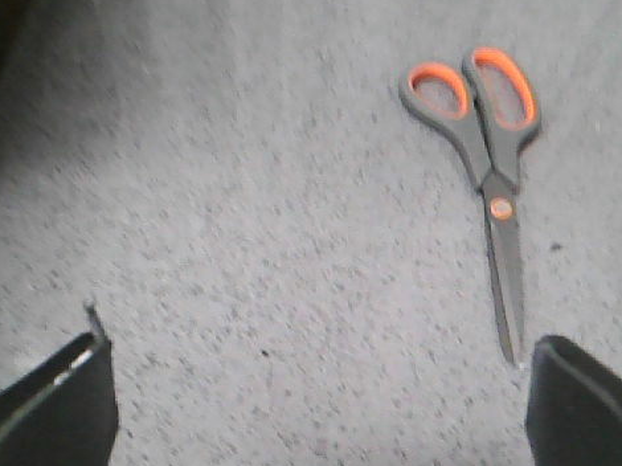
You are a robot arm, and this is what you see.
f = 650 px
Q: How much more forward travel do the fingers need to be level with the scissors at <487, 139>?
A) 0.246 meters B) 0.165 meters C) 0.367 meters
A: A
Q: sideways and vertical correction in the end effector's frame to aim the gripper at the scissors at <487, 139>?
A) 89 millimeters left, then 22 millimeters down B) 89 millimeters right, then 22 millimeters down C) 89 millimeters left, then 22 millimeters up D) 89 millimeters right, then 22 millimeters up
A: B
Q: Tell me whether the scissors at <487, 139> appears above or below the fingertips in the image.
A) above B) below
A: A
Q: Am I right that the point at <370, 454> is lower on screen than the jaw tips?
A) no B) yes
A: B
